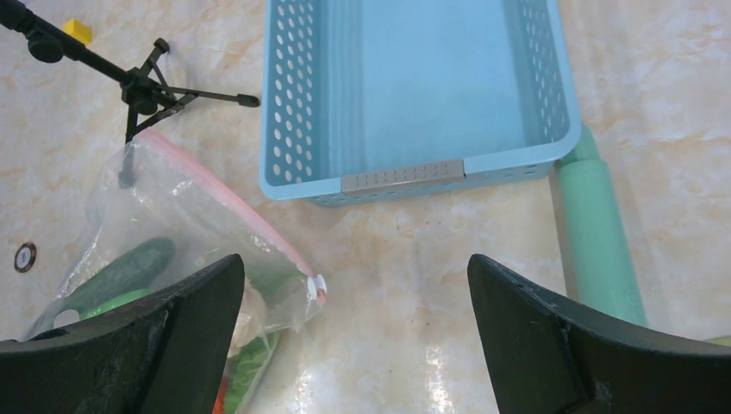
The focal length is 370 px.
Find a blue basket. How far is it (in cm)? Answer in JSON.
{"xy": [420, 99], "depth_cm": 33.5}
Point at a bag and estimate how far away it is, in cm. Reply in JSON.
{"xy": [146, 219], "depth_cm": 35.8}
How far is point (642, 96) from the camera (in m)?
0.273
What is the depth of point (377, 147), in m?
0.339
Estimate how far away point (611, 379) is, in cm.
6.4
